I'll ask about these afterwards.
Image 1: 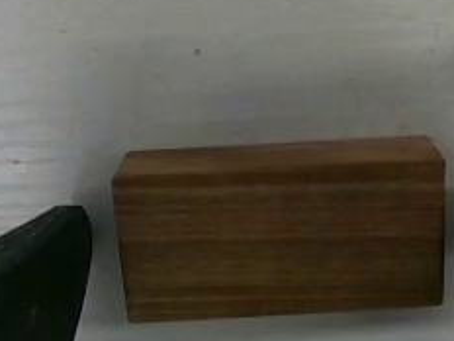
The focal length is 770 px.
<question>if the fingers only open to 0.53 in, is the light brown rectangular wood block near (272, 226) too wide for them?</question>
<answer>yes</answer>
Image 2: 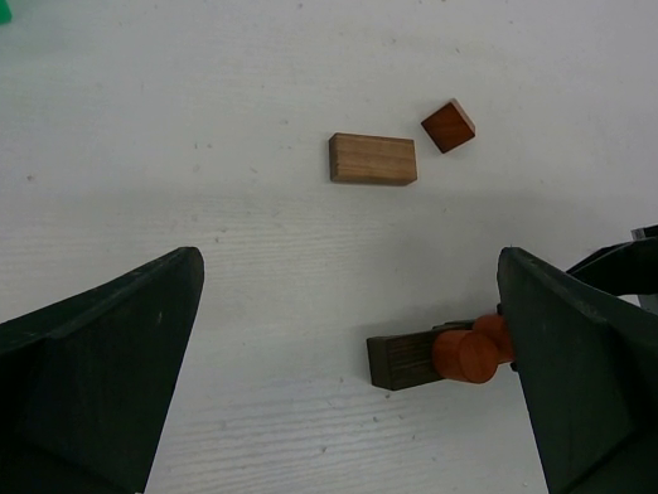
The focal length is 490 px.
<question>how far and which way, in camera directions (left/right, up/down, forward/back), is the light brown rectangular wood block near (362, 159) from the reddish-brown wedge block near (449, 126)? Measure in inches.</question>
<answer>left by 2.5 in, then down by 1.1 in, then back by 1.3 in</answer>
